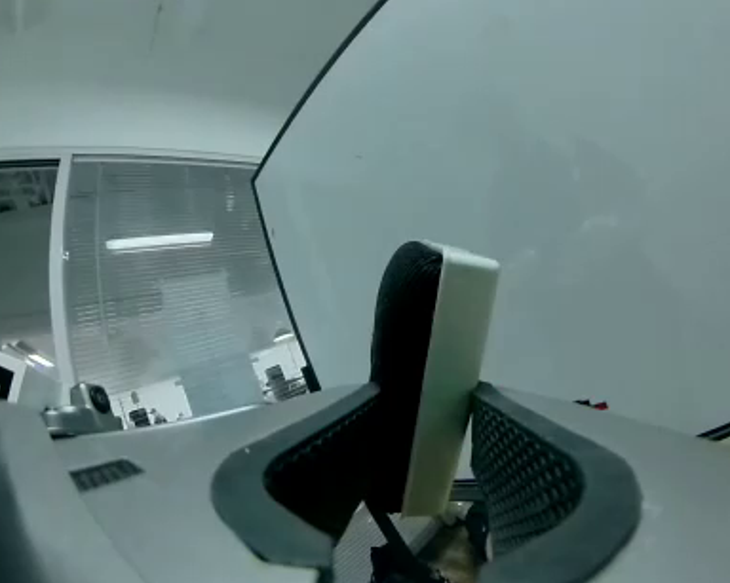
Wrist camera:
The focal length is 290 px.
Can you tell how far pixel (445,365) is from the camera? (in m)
0.096 meters.
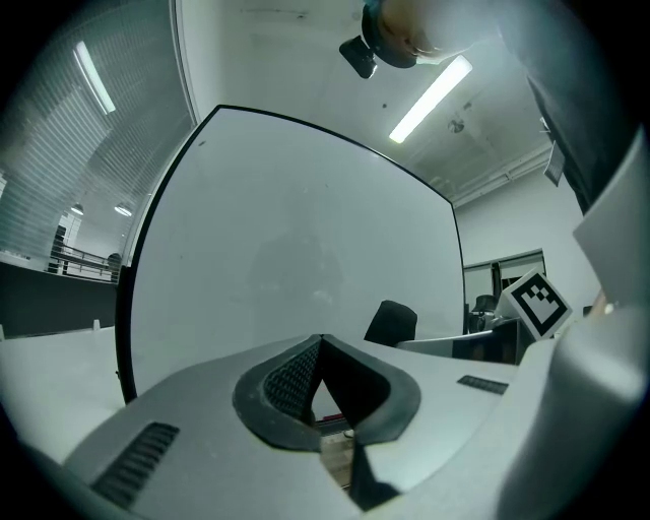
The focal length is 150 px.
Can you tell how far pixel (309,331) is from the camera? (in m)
0.268 meters.
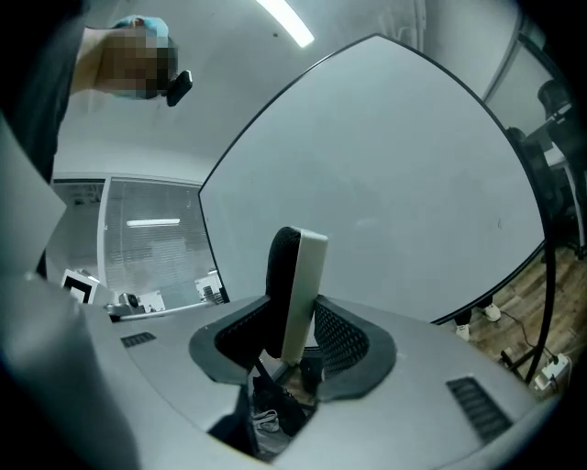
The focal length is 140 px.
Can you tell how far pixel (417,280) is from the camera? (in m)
0.223 meters.
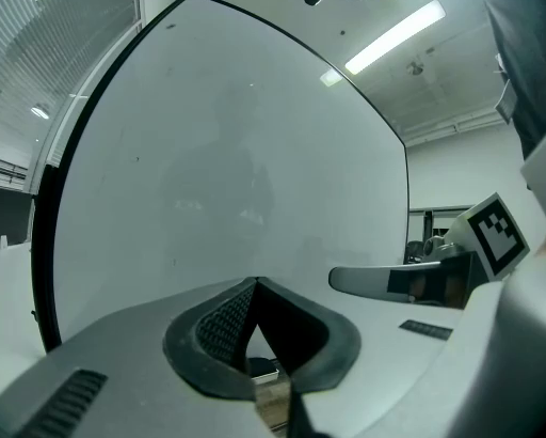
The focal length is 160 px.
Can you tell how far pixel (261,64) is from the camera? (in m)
0.235 meters.
